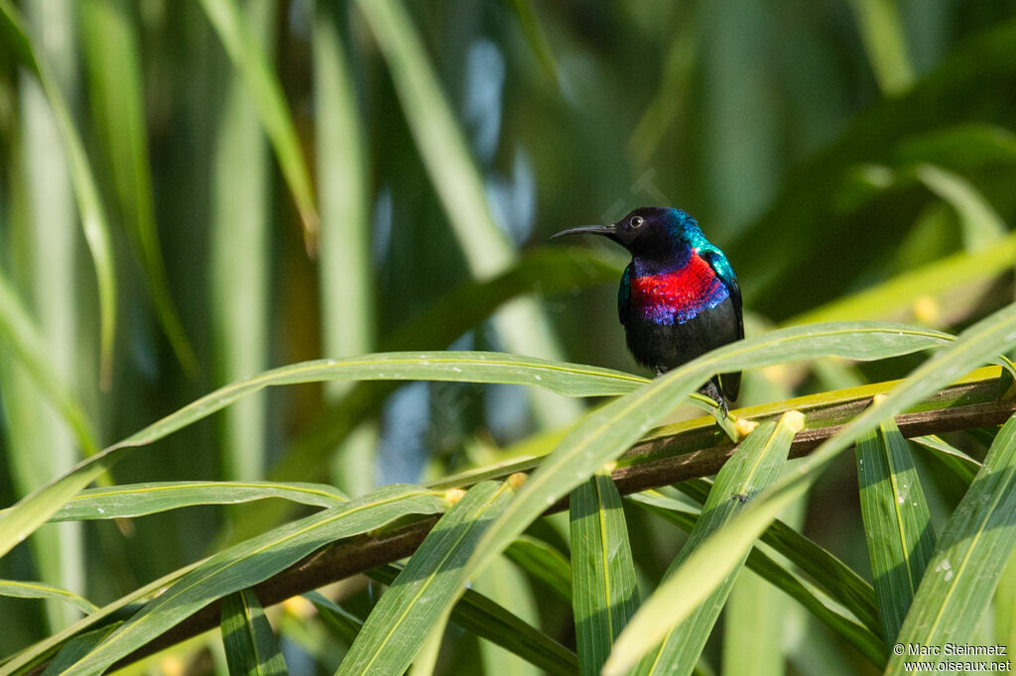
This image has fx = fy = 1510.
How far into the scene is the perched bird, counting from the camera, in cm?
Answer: ~44.9 cm
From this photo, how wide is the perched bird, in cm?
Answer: ~3.6 cm
